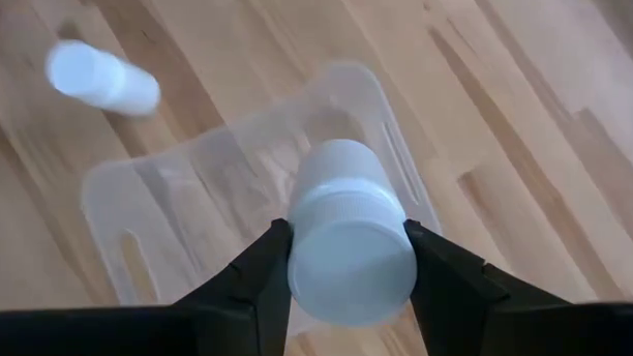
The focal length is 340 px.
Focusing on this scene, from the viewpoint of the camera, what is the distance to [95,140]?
0.970 ft

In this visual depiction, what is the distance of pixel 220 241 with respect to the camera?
28.5cm

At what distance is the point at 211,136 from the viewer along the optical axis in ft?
0.936

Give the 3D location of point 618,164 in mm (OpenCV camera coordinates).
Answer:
(233, -11, 253)

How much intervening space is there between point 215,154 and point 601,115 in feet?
1.014

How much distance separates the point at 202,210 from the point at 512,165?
25.6 centimetres

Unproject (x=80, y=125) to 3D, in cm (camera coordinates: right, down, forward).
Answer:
(-20.9, -4.6, 29.7)

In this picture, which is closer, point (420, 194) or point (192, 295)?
point (192, 295)

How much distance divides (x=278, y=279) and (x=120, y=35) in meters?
0.308

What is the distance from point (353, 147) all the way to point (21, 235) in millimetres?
330

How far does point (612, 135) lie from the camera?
25.3 cm

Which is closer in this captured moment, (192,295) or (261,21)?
(192,295)

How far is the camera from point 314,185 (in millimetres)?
105

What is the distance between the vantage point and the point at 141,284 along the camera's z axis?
29.3 centimetres

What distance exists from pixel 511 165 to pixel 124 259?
33.4 centimetres

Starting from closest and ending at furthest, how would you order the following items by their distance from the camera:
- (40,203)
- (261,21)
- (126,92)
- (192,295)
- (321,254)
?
(192,295) < (321,254) < (126,92) < (261,21) < (40,203)

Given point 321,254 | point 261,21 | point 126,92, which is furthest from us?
point 261,21

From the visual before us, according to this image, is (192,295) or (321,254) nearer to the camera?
(192,295)

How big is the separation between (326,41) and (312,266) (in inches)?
9.10

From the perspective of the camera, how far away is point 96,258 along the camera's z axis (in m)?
0.296

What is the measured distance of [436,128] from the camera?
0.267 meters

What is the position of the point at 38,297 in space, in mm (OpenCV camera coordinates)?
(-250, 107, 302)

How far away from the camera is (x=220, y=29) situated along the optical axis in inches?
11.18
